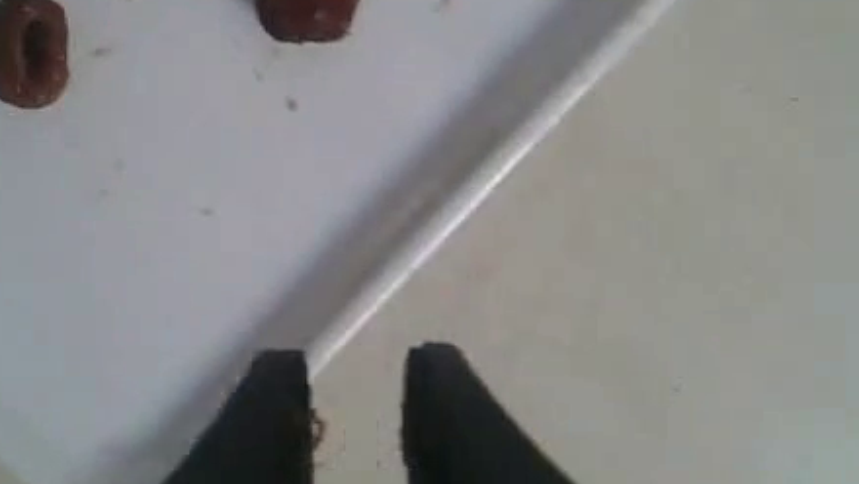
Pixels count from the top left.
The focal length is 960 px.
How far ahead of your fingertips is the white tray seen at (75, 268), counting only the way the gripper faces?
Answer:
136 millimetres
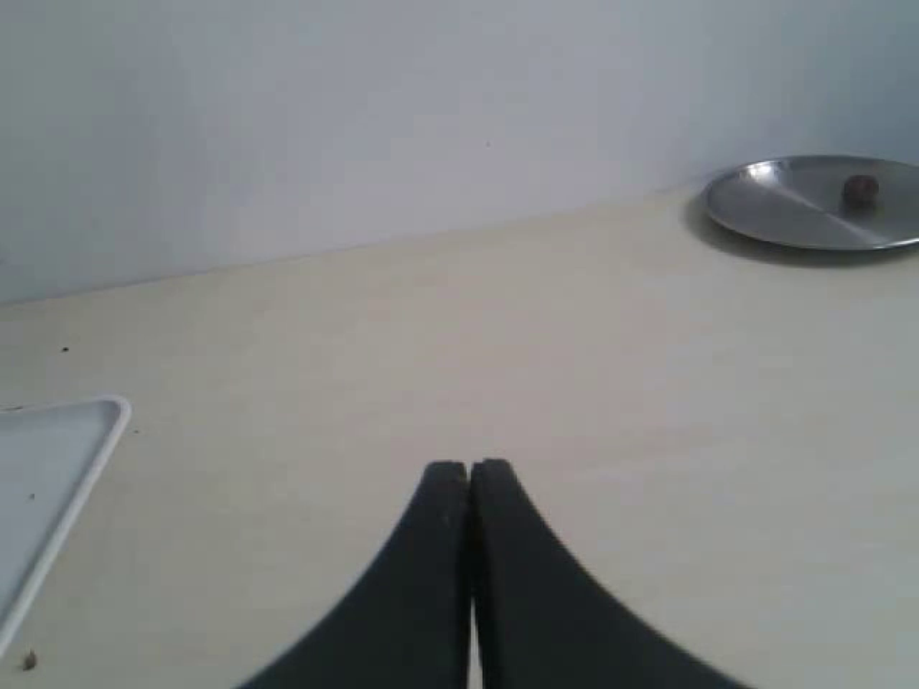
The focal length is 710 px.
How far ahead of your fingertips is the white tray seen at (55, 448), counting only the way the gripper faces?
Answer:
298 millimetres
